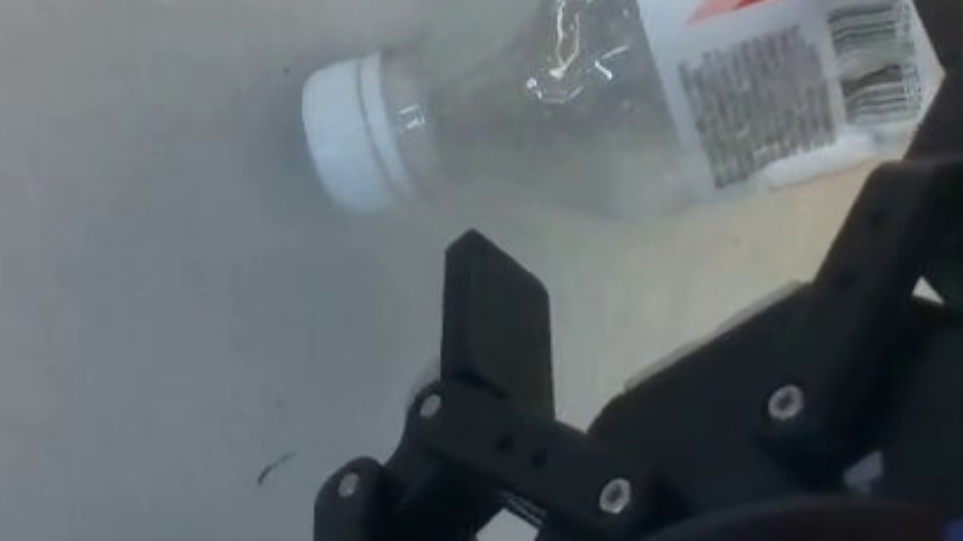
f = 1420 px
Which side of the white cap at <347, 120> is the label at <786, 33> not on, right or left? Left.
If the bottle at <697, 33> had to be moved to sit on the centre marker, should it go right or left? Left.
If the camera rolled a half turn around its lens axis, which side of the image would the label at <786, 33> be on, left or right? Left.
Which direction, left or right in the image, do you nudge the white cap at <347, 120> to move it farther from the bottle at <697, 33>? Left.
